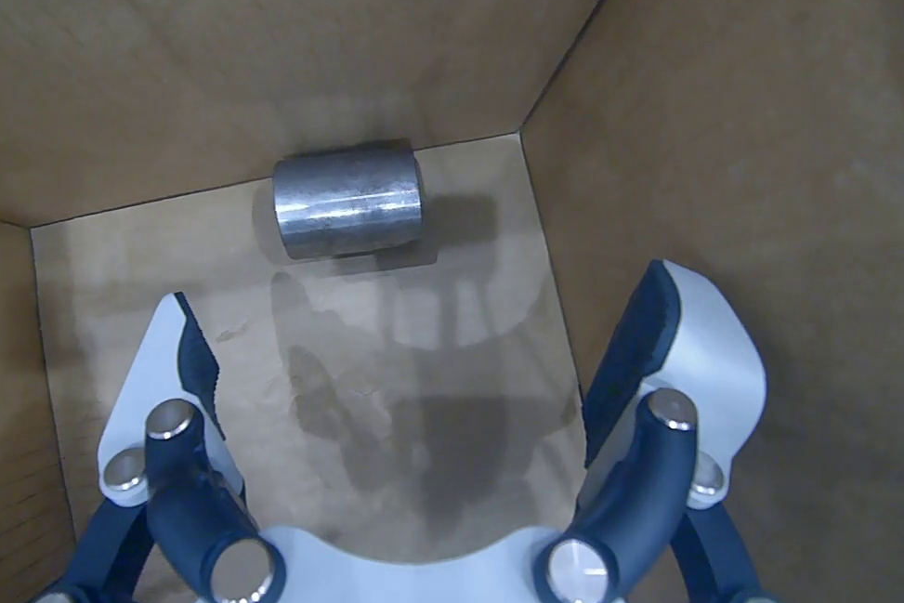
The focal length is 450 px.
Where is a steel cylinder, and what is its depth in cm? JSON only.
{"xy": [348, 206], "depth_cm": 15.7}
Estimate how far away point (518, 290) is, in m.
0.191
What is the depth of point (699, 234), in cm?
9.9
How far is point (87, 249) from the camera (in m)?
0.187
